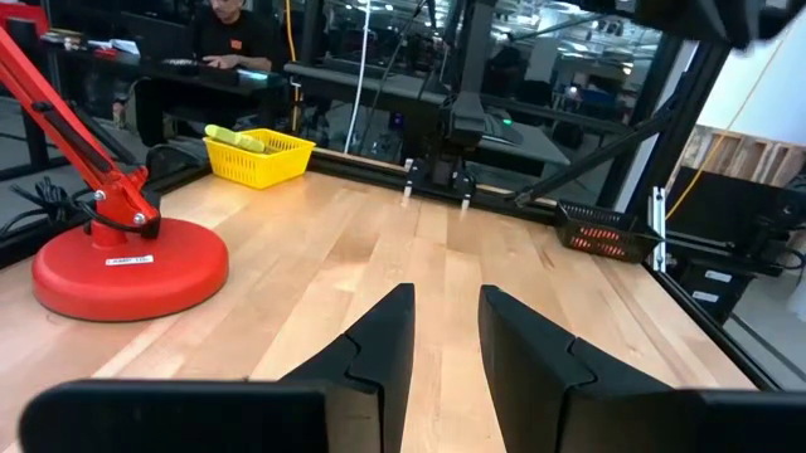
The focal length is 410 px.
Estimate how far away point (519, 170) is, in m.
1.087
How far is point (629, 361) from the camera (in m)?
0.406
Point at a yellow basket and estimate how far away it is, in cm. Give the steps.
Pixel: (258, 170)
Endpoints: (210, 159), (309, 159)
Span in pixels = 309 - 210 = 99 px
Actual span ≈ 15.8 cm
Depth = focal length * actual span / span in pixels = 410 * 15.8 / 99 = 65.4 cm
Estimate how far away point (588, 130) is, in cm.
357.3
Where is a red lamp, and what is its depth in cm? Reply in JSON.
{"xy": [127, 271], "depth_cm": 33.2}
